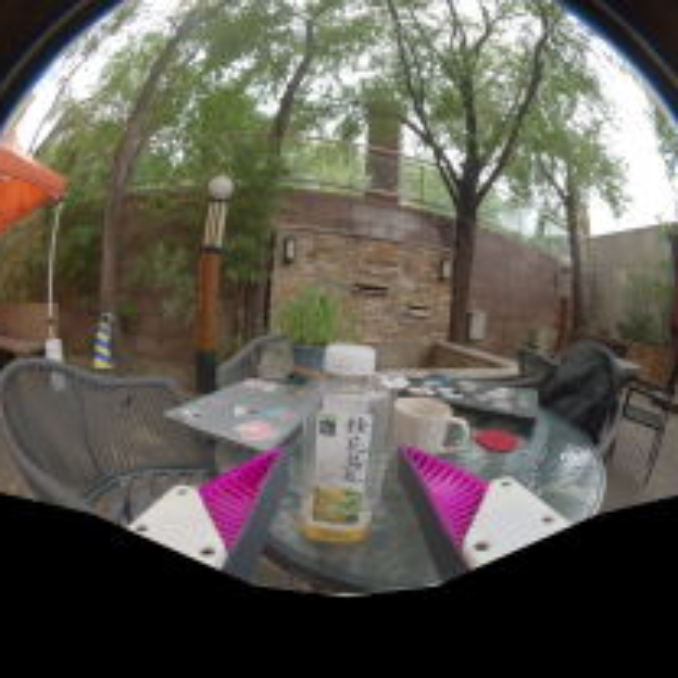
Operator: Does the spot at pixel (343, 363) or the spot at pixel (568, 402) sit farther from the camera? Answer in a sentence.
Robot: From the camera's viewpoint, the farther of the spot at pixel (343, 363) and the spot at pixel (568, 402) is the spot at pixel (568, 402).
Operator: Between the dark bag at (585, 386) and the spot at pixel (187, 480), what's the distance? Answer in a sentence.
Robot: Measured in 3D, the distance from the dark bag at (585, 386) to the spot at pixel (187, 480) is 1.235 metres.
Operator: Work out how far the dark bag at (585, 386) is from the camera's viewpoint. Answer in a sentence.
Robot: The camera's distance to the dark bag at (585, 386) comes out to 0.593 metres.
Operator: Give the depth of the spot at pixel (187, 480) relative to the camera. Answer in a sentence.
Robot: The camera's distance to the spot at pixel (187, 480) comes out to 0.697 metres.
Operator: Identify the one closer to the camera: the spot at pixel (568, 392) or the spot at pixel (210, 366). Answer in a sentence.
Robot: Of the spot at pixel (568, 392) and the spot at pixel (210, 366), the lower depth value goes to the spot at pixel (568, 392).
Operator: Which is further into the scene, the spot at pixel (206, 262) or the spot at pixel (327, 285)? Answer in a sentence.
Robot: Given the spot at pixel (206, 262) and the spot at pixel (327, 285), the farther one from the lens is the spot at pixel (327, 285).
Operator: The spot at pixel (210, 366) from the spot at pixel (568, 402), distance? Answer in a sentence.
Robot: In the real scene, the spot at pixel (210, 366) and the spot at pixel (568, 402) are separated by 2.561 metres, point to point.
